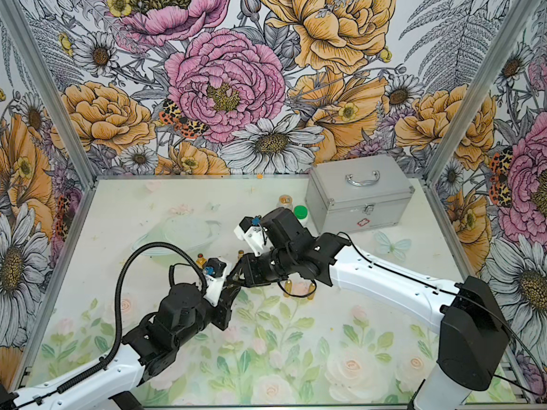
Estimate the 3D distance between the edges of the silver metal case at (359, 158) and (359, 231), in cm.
21.3
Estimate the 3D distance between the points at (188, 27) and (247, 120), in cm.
31.2
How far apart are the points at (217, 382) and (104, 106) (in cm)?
82.2
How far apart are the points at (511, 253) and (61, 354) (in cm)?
114.2
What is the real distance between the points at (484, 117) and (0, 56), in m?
1.262
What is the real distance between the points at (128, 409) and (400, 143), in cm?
106.2
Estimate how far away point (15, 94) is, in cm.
88.5
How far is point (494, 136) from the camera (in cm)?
96.9
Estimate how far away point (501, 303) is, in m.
0.947
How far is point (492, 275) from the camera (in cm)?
98.2
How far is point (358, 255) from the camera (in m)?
0.576
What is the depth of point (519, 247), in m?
0.885
